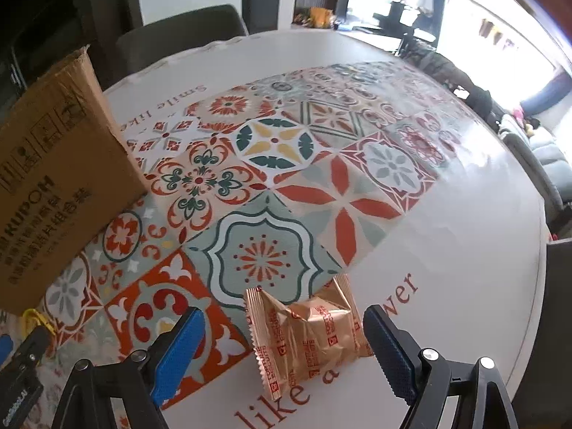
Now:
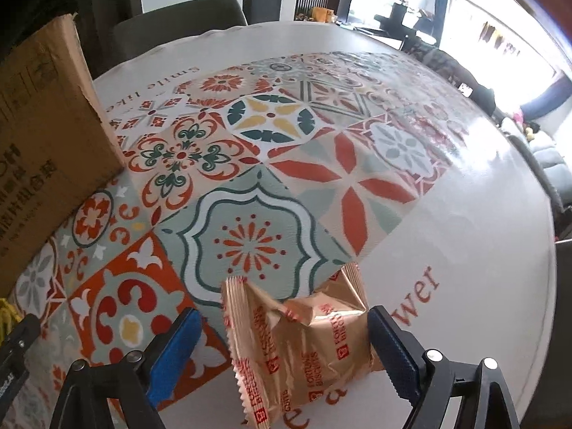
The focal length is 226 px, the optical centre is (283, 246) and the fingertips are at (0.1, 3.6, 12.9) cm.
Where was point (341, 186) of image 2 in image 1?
[335, 207]
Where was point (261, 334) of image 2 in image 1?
[274, 328]
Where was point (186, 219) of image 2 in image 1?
[208, 239]
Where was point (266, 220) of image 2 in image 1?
[274, 239]
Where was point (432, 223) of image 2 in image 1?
[415, 235]
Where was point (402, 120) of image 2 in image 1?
[394, 137]
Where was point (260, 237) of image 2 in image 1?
[269, 253]
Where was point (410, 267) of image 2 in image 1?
[392, 274]
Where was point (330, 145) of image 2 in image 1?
[327, 169]
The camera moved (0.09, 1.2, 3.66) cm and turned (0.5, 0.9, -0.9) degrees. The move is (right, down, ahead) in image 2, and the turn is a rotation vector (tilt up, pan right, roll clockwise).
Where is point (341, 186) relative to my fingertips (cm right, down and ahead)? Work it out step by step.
Same point in image 1: (335, 207)
Lens distortion: small
Without the rotation = (335, 207) rotated by (-0.5, -0.9, 0.9) degrees = (332, 210)
Parallax in y = 210 - 186 = 24 px
Pixels from centre = 210 - 246 = -36 px
Depth = (focal length * move down - pixels from centre * move ahead) / parallax = (226 * 1.2 - (-36) * 3.66) / 24 = (271.2 - (-131.76)) / 24 = 402.96 / 24 = 16.8 cm
Right of the camera: about 4.6 cm
Down from the camera: about -4.7 cm
From the fingertips = (right, down, depth) - fingertips = (4.6, -4.7, 16.8) - (0.1, 3.6, 12.9) = (4.5, -8.3, 3.9) cm
Would the fingertips close on that exact spot? no
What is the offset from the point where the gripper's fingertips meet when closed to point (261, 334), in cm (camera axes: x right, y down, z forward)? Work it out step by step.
Same point in image 1: (274, 328)
Lens distortion: small
Without the rotation = (274, 328) rotated by (-0.5, -0.9, 0.9) degrees = (269, 330)
Parallax in x = 269 - 261 = 8 px, too small to triangulate
Depth: about 8.5 cm
Right of the camera: about -0.8 cm
Down from the camera: about 3.5 cm
From the fingertips = (right, down, depth) - fingertips = (-0.8, 3.5, 8.5) - (0.1, 3.6, 12.9) = (-0.9, -0.1, -4.4) cm
Would the fingertips close on that exact spot? maybe
